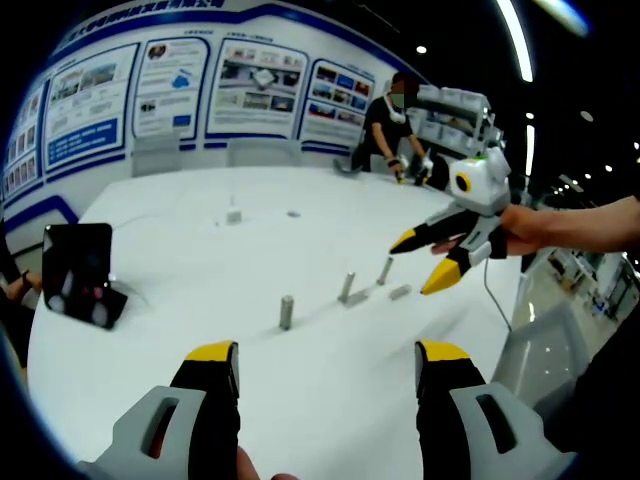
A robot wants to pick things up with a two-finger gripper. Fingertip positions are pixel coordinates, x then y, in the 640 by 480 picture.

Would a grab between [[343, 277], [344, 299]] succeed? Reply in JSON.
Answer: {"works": true}

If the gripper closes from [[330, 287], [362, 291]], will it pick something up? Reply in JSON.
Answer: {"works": true}

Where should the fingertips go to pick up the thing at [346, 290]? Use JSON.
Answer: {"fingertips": [[328, 284], [363, 290]]}

